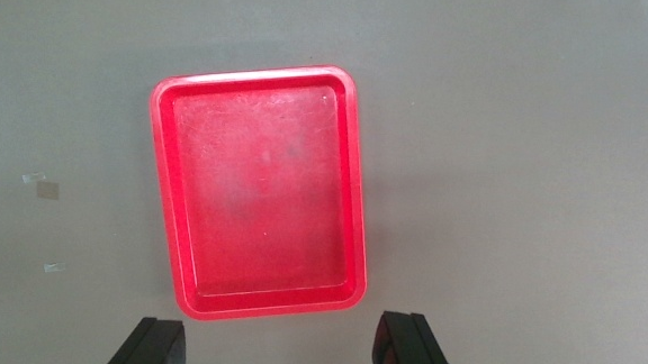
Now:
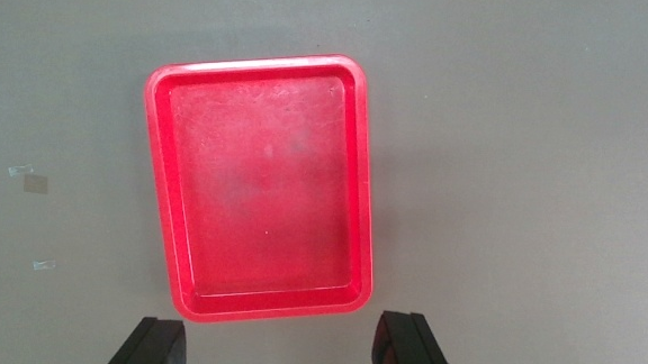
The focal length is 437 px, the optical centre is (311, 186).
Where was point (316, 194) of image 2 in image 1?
[312, 197]
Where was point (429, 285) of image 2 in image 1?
[421, 284]
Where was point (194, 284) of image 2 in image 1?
[196, 284]
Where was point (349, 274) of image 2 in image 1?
[344, 273]
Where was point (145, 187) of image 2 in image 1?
[150, 191]
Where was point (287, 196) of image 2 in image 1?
[284, 198]
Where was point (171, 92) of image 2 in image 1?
[175, 102]
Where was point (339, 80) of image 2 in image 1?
[331, 89]
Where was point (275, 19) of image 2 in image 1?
[270, 34]
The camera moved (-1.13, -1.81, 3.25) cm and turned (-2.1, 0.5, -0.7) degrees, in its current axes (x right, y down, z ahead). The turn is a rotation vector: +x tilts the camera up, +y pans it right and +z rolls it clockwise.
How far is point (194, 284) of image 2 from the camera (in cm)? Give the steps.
In image 1: (196, 284)
Lens distortion: small
Without the rotation = (196, 284) rotated by (2.1, -0.5, 0.7) degrees = (192, 266)
Parallax in y = 266 - 284 = -18 px
Pixels from centre = 266 - 186 = 80 px
Depth = (focal length * move down - pixels from centre * move ahead) / parallax = (437 * (-1.81) - 80 * 3.25) / (-18) = (-790.97 - 260) / (-18) = -1050.97 / (-18) = 58.4 cm
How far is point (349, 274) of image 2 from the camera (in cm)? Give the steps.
In image 1: (344, 273)
Lens distortion: small
Without the rotation = (344, 273) rotated by (2.1, -0.5, 0.7) degrees = (339, 257)
Parallax in y = 257 - 274 = -17 px
Pixels from centre = 257 - 186 = 71 px
Depth = (focal length * move down - pixels from centre * move ahead) / parallax = (437 * (-1.81) - 71 * 3.25) / (-17) = (-790.97 - 230.75) / (-17) = -1021.72 / (-17) = 60.1 cm
